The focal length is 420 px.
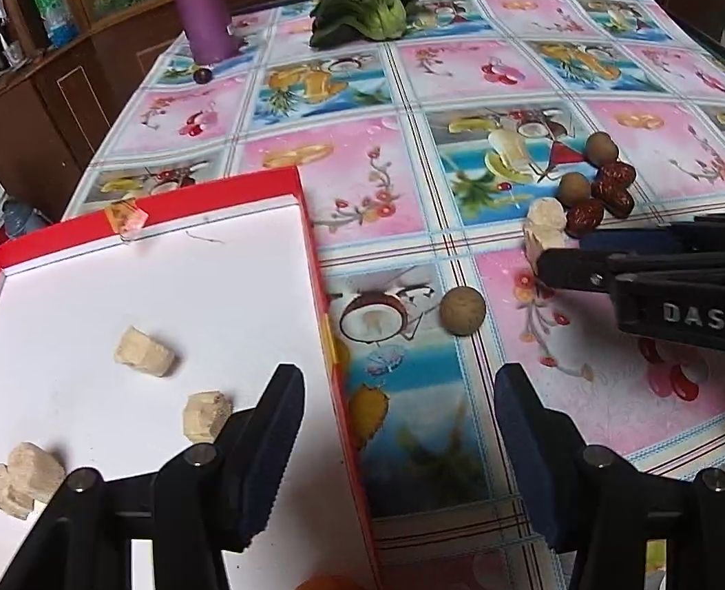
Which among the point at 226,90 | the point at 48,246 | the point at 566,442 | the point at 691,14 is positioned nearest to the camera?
the point at 566,442

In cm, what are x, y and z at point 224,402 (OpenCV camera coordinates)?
(-6.1, 4.8, 17.7)

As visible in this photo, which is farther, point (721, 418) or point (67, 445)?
point (67, 445)

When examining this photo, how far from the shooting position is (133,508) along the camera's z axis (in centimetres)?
6.9

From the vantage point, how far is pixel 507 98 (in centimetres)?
31.3

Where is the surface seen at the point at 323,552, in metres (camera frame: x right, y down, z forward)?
(-0.017, 0.102, 0.145)

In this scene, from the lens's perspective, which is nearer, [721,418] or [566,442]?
[566,442]

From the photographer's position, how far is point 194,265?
24.0cm

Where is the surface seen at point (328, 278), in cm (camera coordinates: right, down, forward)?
(-1.8, -0.9, 23.0)

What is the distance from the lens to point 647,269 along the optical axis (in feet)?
0.41

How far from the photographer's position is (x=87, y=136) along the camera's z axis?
118.2cm

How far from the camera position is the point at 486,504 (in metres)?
0.15

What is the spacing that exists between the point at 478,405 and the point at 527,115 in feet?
0.78

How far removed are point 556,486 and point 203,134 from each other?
37.4 cm

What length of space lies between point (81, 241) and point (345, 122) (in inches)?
8.67

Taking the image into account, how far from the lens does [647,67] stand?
1.134 ft

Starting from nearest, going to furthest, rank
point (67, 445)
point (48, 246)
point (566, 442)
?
point (566, 442)
point (67, 445)
point (48, 246)

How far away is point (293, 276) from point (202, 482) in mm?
163

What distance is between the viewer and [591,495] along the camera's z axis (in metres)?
0.07

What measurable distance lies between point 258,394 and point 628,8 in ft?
2.28

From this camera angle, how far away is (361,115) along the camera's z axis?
319mm

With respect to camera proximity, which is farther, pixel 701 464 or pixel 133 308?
pixel 133 308

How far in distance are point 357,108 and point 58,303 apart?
10.74 inches
